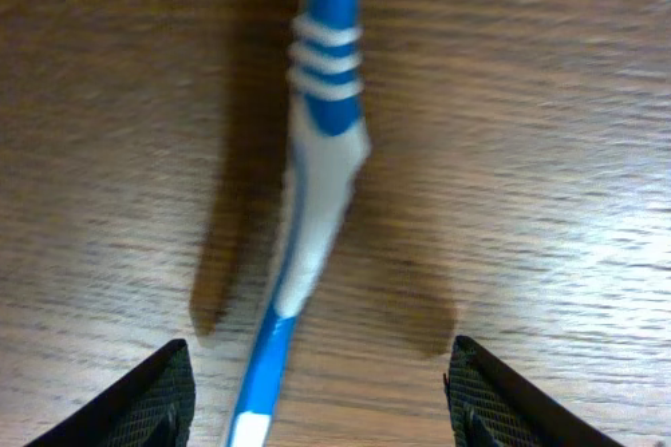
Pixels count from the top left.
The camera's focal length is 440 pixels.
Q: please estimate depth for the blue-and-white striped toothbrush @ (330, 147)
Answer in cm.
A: Roughly 6.6 centimetres.
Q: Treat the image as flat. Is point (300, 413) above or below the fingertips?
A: Below.
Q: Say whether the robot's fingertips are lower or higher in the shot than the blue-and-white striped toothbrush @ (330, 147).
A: Lower.
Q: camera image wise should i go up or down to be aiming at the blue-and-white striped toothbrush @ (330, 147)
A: Up.
